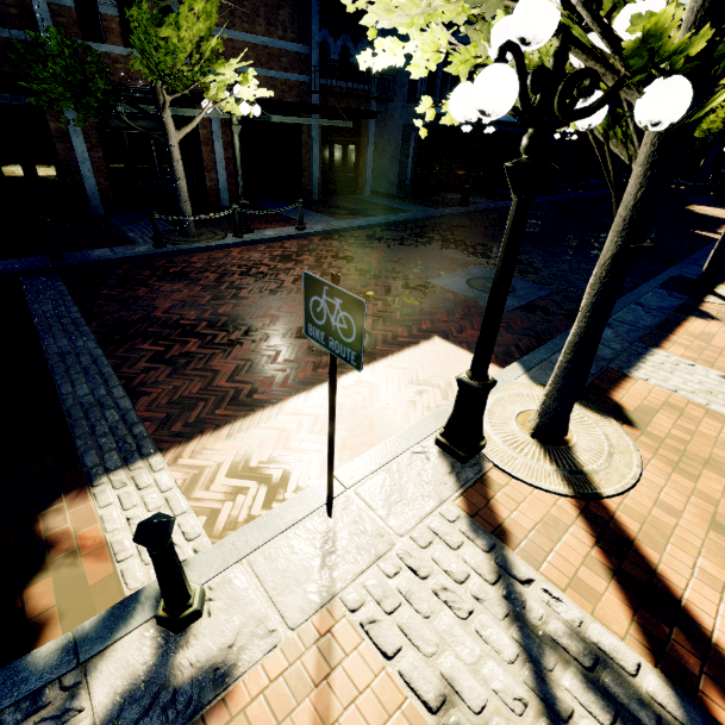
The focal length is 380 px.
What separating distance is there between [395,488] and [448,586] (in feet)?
2.93

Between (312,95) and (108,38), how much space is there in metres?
6.54

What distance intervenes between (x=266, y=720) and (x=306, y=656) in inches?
13.7

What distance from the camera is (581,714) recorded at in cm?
219

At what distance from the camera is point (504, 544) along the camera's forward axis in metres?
3.05

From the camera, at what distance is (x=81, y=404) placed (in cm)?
435

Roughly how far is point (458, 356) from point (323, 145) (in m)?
13.8

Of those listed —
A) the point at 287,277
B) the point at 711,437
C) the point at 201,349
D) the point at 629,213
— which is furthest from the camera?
the point at 287,277

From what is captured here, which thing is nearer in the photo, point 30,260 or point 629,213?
point 629,213

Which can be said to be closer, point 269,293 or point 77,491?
point 77,491

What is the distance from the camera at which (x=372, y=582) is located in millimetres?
2733

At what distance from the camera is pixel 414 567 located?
9.34 feet

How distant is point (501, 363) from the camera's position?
5.70 metres

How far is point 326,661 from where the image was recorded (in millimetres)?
2354

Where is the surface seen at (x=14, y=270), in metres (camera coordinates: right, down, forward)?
(-6.65, -1.76, 7.25)

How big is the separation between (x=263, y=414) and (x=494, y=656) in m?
3.06

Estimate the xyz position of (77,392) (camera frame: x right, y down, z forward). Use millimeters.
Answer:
(-3374, 347, 4522)

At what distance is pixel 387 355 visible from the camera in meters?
5.71

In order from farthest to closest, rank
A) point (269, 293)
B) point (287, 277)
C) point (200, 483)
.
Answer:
point (287, 277) > point (269, 293) > point (200, 483)

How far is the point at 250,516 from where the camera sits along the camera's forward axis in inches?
129

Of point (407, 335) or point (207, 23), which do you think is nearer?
point (407, 335)

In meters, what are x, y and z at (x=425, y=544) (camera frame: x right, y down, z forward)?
(0.49, 1.42, 3.00)

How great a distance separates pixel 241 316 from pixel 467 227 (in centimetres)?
1015
